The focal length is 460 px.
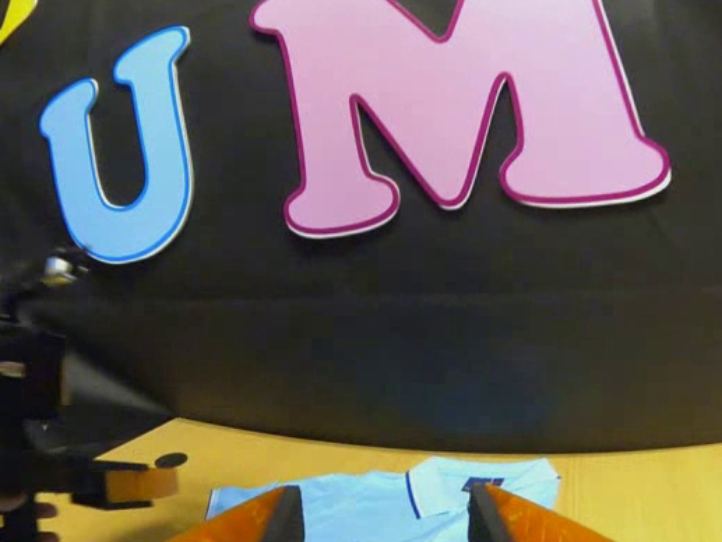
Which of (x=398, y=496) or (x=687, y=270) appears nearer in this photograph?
(x=687, y=270)

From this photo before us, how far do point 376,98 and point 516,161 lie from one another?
0.459 feet

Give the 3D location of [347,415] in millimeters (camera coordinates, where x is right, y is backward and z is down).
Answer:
(-19, -542, 208)

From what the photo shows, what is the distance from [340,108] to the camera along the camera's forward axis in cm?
39.4

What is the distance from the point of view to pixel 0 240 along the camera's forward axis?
2.232 ft

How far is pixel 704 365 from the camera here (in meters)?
0.332

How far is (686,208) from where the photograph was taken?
12.05 inches

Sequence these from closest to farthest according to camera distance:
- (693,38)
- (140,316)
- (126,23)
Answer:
1. (693,38)
2. (126,23)
3. (140,316)

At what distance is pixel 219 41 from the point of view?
0.416 meters

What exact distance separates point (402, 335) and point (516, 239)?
0.530 ft

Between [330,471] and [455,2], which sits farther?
[330,471]

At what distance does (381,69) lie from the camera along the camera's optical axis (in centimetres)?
37.0

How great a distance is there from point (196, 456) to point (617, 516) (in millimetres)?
564

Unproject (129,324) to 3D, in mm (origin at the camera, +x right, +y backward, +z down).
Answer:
(-354, -614, 88)

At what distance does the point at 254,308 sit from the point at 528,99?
37.9 centimetres

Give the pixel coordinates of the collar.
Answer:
(483,482)

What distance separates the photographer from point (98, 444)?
0.722 m

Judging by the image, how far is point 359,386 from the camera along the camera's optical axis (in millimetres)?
509
